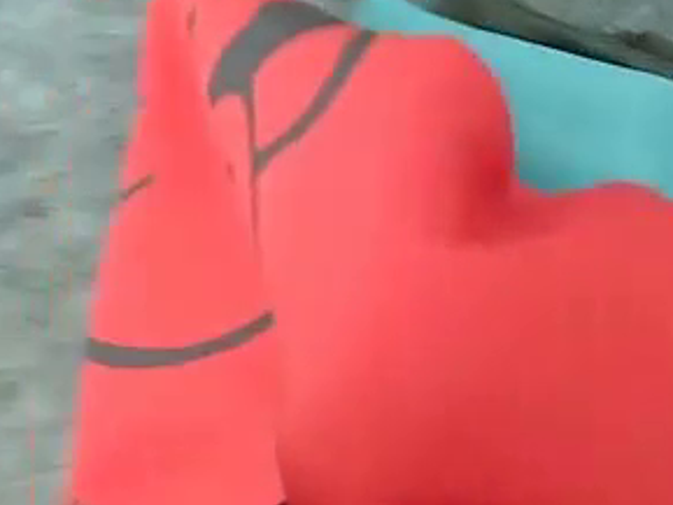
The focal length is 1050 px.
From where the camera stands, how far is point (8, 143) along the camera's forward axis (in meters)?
0.23

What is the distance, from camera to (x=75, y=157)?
0.772 ft

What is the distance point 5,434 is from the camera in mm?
233

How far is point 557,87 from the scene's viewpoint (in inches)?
7.37

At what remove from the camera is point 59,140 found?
0.24 m

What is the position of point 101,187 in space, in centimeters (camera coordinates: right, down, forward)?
(-4.9, -1.3, 23.5)

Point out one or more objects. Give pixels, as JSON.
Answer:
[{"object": "bottom shirt", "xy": [634, 59]}, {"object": "red shirt", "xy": [599, 410]}, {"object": "top shirt", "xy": [553, 364]}]

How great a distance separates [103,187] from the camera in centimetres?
23.5

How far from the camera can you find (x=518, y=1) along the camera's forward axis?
23.9cm

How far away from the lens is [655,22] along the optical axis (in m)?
0.24
